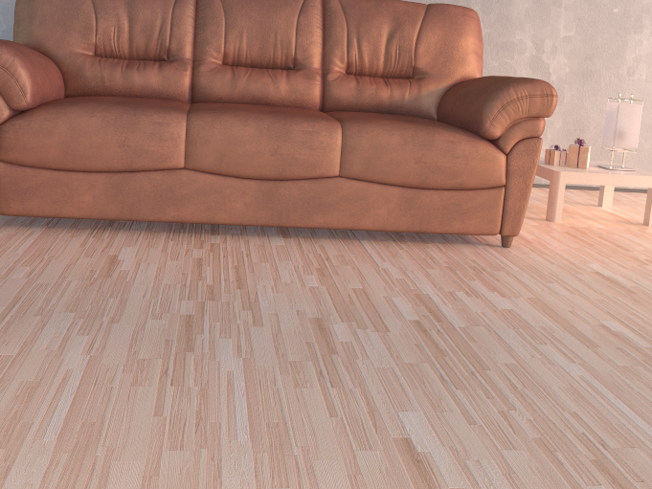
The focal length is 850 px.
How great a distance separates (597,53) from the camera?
16.1 ft

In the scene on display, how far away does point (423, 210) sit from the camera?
10.4 feet

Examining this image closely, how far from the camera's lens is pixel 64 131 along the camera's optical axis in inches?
115

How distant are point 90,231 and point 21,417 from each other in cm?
158

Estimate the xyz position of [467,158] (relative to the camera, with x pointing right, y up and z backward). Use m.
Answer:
(0.53, 0.32, -3.13)

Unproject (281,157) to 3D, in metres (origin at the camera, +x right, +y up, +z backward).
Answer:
(-0.16, 0.31, -3.04)

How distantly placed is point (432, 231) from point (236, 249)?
2.49 ft

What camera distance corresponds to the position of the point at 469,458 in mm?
1514

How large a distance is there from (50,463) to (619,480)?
0.95 metres

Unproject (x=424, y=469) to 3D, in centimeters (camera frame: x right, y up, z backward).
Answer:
(17, -38, -146)

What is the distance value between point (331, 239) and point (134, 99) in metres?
0.97

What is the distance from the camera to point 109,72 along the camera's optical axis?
3492 millimetres

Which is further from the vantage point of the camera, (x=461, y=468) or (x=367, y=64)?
(x=367, y=64)

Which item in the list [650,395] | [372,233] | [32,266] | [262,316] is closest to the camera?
[650,395]

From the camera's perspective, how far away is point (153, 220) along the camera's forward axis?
3060 mm

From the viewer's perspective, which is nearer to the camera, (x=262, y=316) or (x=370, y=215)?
(x=262, y=316)

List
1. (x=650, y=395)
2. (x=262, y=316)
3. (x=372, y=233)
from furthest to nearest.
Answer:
(x=372, y=233) → (x=262, y=316) → (x=650, y=395)

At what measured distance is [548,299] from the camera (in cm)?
259

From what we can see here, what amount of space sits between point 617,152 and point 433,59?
1857 millimetres

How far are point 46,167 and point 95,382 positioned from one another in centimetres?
144

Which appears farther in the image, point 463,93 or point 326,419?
point 463,93

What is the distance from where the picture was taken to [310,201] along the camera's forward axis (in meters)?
3.11

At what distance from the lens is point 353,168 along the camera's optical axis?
3099mm
